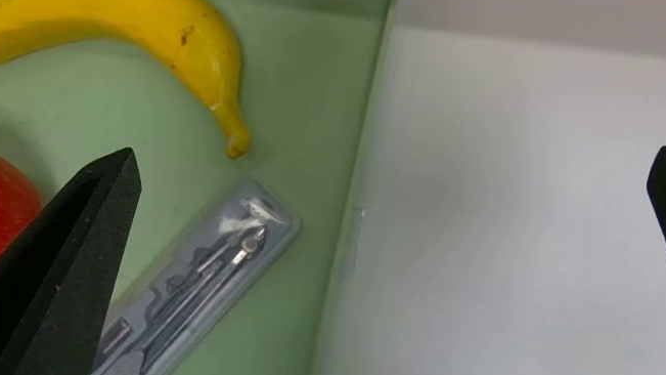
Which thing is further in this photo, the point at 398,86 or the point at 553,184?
the point at 398,86

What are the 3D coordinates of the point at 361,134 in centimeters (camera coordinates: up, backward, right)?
(2.3, -29.1, 1.2)

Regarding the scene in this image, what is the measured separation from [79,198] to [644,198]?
237 mm

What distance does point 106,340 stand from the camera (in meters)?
0.280

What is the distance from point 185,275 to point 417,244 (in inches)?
3.90

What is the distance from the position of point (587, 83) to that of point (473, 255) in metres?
0.089

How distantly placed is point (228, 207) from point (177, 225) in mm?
31

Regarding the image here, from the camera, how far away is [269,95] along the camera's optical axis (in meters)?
0.305

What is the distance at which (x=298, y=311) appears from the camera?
28.2 cm

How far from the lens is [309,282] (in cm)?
28.4

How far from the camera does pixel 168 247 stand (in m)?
0.296

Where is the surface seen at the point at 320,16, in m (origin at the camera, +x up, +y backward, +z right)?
(0.079, -0.310, -0.006)

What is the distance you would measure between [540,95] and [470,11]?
50 mm

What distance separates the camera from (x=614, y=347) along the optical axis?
26.1 centimetres

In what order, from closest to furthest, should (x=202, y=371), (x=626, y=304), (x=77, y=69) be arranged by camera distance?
(x=626, y=304)
(x=202, y=371)
(x=77, y=69)

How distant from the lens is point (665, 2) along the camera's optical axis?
287 millimetres

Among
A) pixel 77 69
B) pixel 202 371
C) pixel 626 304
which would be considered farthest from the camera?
pixel 77 69

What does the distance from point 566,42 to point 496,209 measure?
0.080 m

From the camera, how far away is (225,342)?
0.284 meters

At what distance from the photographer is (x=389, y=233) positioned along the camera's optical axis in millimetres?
285

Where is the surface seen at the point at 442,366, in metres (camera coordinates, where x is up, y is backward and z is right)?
(-0.073, -0.270, 0.045)
